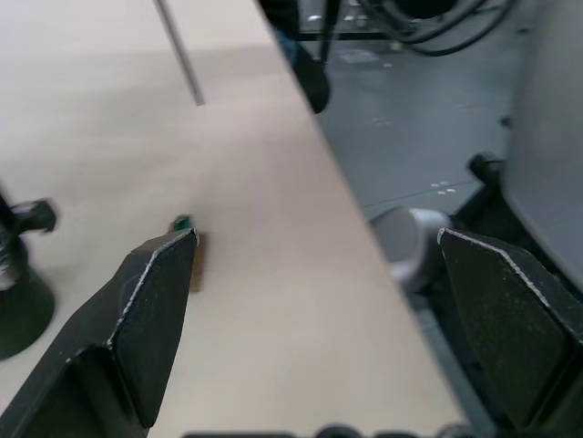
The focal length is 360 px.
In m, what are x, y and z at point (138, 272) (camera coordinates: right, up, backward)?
(-0.029, -0.010, -0.068)

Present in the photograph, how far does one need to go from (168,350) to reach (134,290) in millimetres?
21

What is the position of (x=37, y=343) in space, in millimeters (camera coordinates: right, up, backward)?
(-121, -60, -170)

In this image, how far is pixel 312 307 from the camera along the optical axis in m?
0.191

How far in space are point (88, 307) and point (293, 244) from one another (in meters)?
0.161

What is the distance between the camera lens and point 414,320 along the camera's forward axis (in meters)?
0.187

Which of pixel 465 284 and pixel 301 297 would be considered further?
pixel 301 297

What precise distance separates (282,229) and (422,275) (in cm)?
19.9

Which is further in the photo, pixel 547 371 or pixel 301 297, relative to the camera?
pixel 301 297

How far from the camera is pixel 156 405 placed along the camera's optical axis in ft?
0.231

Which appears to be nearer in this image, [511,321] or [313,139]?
[511,321]

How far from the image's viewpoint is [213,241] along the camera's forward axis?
21.8 cm

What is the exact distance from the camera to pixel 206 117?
12.17 inches

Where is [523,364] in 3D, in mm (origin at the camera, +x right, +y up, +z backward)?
(44, -27, -67)

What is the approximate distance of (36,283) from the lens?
162 millimetres

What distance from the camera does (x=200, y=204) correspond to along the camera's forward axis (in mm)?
238

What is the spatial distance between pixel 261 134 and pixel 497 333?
0.822ft

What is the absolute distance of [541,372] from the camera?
62 mm

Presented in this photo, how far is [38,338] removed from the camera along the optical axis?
172 millimetres

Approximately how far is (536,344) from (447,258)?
36 millimetres

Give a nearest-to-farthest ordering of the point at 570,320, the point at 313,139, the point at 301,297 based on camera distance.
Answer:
1. the point at 570,320
2. the point at 301,297
3. the point at 313,139

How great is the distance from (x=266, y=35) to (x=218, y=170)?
251 mm

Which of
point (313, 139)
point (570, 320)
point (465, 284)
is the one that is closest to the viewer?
point (570, 320)
